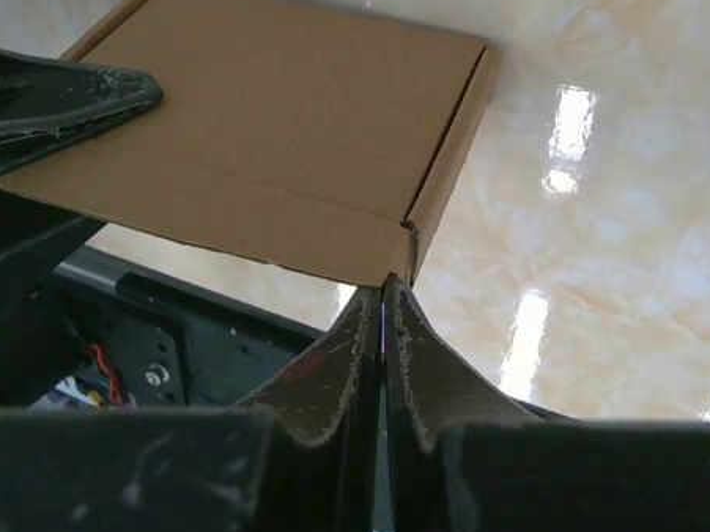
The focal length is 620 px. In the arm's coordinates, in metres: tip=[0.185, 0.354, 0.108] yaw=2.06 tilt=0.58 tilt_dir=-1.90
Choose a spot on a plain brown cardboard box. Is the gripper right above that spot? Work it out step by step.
Plain brown cardboard box: pixel (303, 147)
Where the gripper would land: (422, 244)
Offset right in the picture ≈ -0.037 m
Offset up in the picture ≈ 0.022 m
Picture right, in the arm's axes = (cos(yaw), sin(yaw)) = (cos(2.06), sin(2.06)) = (-0.470, 0.883)
Picture up, in the arm's axes = (-sin(yaw), cos(yaw)) = (-0.883, -0.470)
Move = offset right * picture right + offset up * picture up = -0.037 * (-0.470, 0.883) + 0.022 * (-0.883, -0.470) = (-0.002, -0.043) m
Target = tip + move = (0.185, 0.354) + (-0.002, -0.043) = (0.183, 0.311) m
Distance to move = sqrt((-0.002)^2 + (-0.043)^2) = 0.043 m
Lined up (within 0.02 m)? 0.043 >= 0.02, so no
